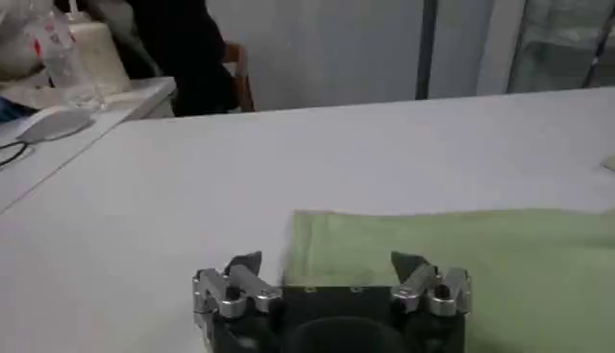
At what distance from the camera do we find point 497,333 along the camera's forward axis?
0.188 metres

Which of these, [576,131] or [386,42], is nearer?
[576,131]

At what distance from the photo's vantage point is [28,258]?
0.915 feet

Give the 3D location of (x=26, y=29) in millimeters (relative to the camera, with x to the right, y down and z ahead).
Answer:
(-456, -245, 511)

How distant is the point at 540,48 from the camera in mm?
1193

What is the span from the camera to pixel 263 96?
1.810 m

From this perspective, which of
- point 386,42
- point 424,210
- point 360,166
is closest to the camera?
point 424,210

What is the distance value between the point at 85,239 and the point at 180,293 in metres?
0.132

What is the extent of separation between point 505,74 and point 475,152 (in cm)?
136.8

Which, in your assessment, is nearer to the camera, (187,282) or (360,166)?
(187,282)

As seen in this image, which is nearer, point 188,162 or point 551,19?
point 188,162

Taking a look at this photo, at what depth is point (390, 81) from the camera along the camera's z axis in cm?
173.9

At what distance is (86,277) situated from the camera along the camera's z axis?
25.5cm

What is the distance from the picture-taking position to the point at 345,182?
0.335 metres

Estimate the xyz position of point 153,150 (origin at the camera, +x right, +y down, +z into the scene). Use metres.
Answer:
(-0.215, -0.042, 0.439)

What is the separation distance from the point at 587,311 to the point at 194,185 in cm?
34.8

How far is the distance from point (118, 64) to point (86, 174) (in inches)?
16.00

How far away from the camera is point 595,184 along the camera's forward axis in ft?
0.977

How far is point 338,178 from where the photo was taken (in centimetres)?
34.2

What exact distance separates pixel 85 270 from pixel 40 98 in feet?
1.781

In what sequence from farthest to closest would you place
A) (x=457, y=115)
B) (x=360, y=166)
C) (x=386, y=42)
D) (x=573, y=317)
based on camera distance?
1. (x=386, y=42)
2. (x=457, y=115)
3. (x=360, y=166)
4. (x=573, y=317)

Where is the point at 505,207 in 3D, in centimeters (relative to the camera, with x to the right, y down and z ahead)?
(17.7, 2.4, 28.2)

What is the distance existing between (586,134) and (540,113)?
70 mm
